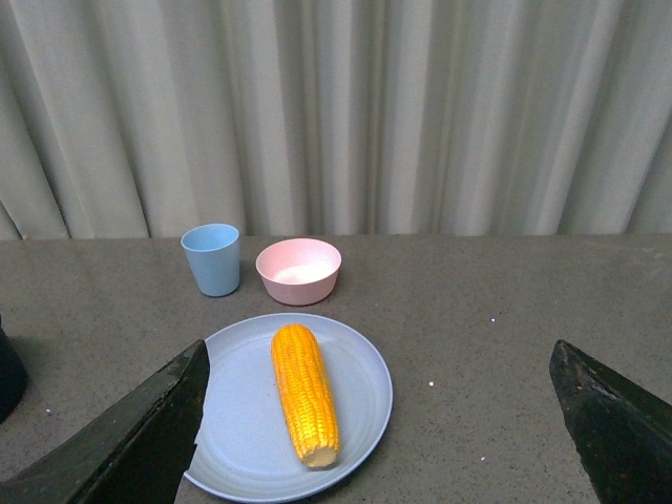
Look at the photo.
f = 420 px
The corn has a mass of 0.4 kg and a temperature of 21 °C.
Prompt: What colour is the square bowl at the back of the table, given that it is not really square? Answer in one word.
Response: Pink

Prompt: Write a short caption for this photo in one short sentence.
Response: Corn on a plate sits on a dark table near a blue cup and a pink bowl, with a grey curtain behind.

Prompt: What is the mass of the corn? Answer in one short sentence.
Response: The corn has a mass of 0.4 kg.

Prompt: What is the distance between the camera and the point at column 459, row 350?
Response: I'd estimate 19.1in.

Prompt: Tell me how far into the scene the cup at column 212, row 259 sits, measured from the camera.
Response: Roughly 21.6in from the viewpoint.

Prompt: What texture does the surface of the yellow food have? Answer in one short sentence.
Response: It is bumpy, with rows of small kernels.

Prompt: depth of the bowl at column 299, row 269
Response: About 25.0in from the camera.

